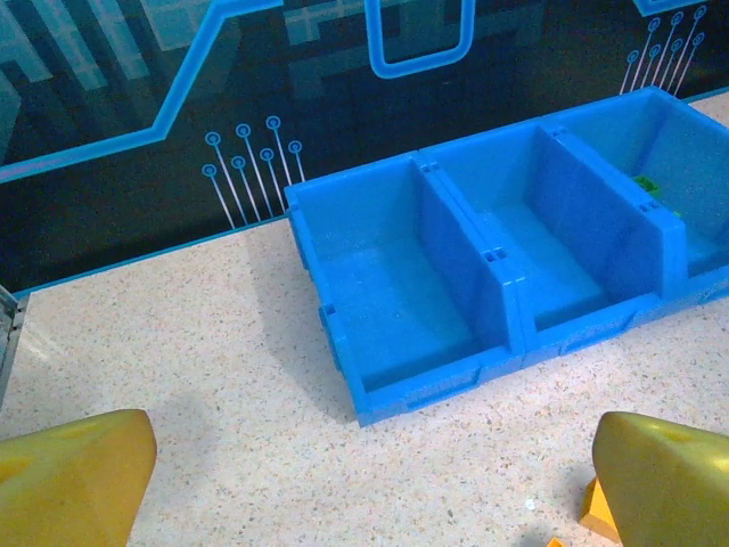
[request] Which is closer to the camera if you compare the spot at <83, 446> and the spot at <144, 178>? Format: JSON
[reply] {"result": "spot at <83, 446>"}
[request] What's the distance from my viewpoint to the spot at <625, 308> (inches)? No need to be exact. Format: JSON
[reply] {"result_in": 16}
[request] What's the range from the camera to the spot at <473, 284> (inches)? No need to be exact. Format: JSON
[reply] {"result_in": 16}
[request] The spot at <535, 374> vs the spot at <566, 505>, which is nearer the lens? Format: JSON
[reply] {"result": "spot at <566, 505>"}
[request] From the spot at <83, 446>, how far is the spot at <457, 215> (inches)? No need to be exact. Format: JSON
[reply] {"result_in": 15}
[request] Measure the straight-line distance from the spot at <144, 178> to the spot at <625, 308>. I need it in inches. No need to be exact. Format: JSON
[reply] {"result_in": 21}
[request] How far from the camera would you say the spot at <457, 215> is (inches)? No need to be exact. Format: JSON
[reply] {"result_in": 16}
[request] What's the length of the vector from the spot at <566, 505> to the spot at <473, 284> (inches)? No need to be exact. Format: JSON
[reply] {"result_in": 8}
